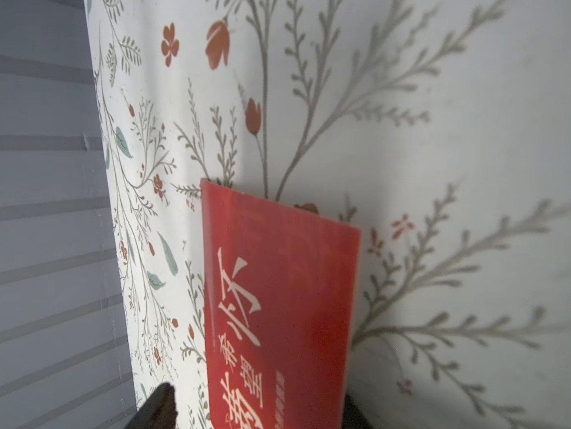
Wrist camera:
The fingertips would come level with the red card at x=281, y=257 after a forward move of 0.010 m.
